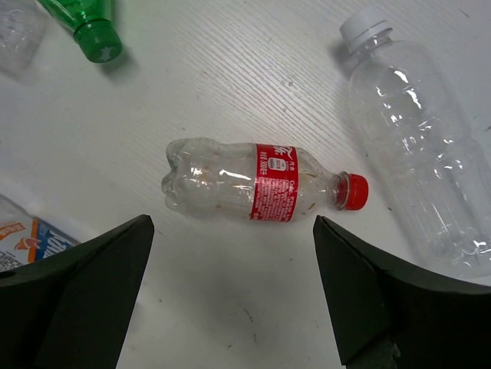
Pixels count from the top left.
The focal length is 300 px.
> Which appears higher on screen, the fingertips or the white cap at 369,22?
the white cap at 369,22
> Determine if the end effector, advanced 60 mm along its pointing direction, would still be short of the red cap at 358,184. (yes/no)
yes
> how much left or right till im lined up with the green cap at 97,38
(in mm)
left 106 mm
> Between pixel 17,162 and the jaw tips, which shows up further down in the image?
the jaw tips
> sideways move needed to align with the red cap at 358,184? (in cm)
right 9.5 cm
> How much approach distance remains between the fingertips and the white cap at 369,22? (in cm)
14.2 cm
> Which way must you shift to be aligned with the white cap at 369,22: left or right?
right
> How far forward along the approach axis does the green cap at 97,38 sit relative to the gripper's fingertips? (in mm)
146 mm
